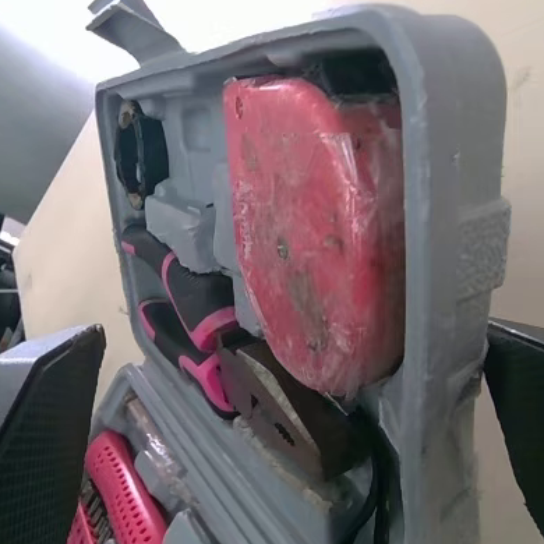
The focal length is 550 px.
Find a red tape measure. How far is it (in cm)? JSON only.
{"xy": [310, 218], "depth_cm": 9.1}
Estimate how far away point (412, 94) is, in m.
0.068
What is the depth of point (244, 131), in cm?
10.8
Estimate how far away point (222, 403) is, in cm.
17.2
